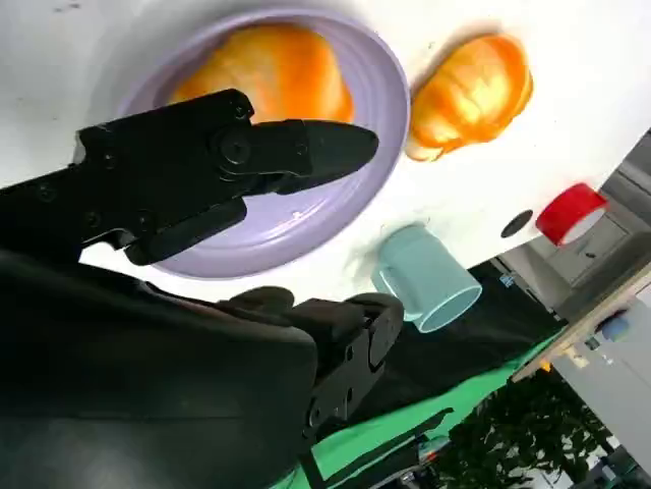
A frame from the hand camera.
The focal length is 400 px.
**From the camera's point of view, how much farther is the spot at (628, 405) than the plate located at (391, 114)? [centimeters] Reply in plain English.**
From the viewpoint, the spot at (628, 405) is farther than the plate located at (391, 114) by approximately 162.7 centimetres.

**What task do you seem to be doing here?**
Handling bread with a plate

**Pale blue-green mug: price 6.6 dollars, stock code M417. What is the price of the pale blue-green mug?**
6.6 dollars

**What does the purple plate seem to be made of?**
Probably plastic

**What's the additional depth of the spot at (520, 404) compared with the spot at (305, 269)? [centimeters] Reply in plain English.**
The spot at (520, 404) is farther from the camera than the spot at (305, 269) by 303.3 centimetres.

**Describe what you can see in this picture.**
A black gripper reaches over a white table with a round purple plate, two golden-brown bread-like items, a pale blue-green mug and a red cylindrical object, with green fabric and foliage in the background.

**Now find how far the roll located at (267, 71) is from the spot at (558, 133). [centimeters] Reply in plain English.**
Between the spot at (558, 133) and the roll located at (267, 71), the distance is 40.0 centimetres.

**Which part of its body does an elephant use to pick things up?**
An elephant uses its trunk to pick things up.

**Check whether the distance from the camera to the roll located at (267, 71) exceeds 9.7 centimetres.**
Yes

